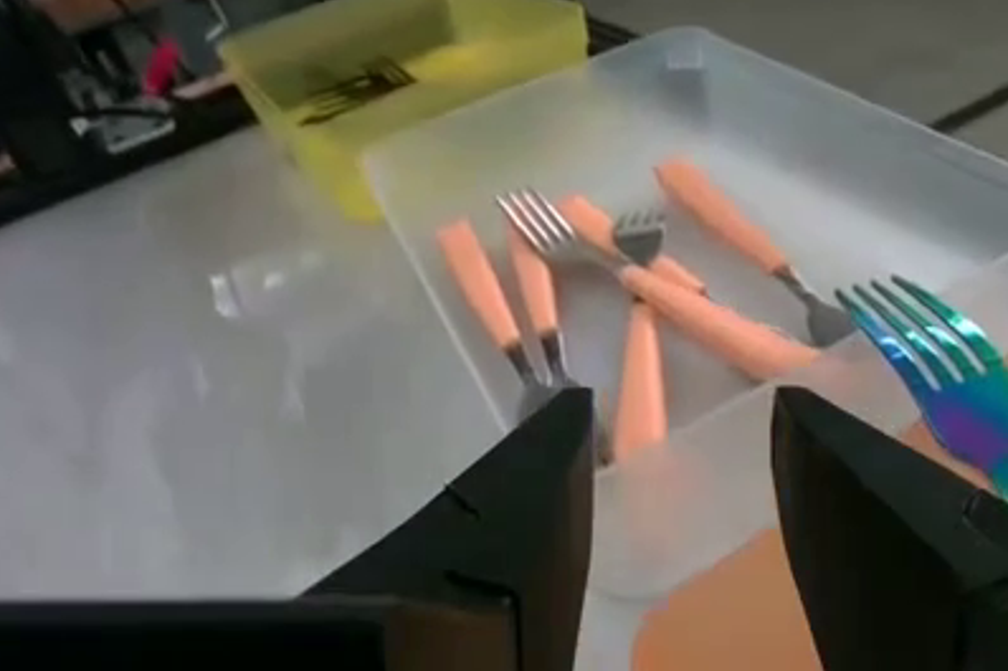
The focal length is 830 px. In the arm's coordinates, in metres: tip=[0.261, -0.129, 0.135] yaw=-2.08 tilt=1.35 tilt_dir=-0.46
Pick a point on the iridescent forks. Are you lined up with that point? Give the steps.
Iridescent forks: pixel (951, 383)
Spot straight below the gripper: below the picture
Offset right in the picture ≈ 0.055 m
Offset up in the picture ≈ 0.073 m
Picture right, in the arm's axes = (cos(yaw), sin(yaw)) = (cos(-2.08), sin(-2.08)) = (-0.487, -0.873)
Picture up, in the arm's axes = (-sin(yaw), cos(yaw)) = (0.873, -0.487)
Move = offset right × picture right + offset up × picture up = 0.055 × (-0.487, -0.873) + 0.073 × (0.873, -0.487) = (0.037, -0.084) m
New position = tip + move = (0.261, -0.129) + (0.037, -0.084) = (0.298, -0.213) m
Length of the move = √(0.037² + (-0.084)²) = 0.092 m
Lined up (within 0.02 m)? 0.092 ≥ 0.02, so no
